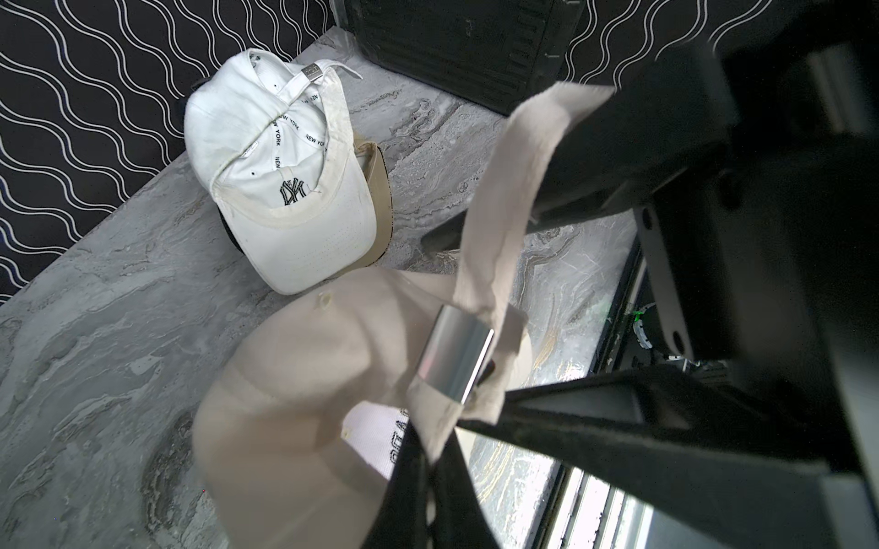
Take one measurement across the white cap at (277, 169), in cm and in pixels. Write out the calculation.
True size ≈ 16.5 cm
Edge pixels: (203, 185), (354, 153)
Apparent size = sqrt((354 - 203)^2 + (185 - 153)^2) = 154 px
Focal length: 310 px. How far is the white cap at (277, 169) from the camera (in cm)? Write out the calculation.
Distance = focal length * true size / apparent size = 310 * 16.5 / 154 = 33.2 cm
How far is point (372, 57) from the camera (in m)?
0.595
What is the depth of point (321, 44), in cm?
64.2
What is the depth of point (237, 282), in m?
0.426
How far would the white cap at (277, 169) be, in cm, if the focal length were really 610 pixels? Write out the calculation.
Distance = focal length * true size / apparent size = 610 * 16.5 / 154 = 65.4 cm
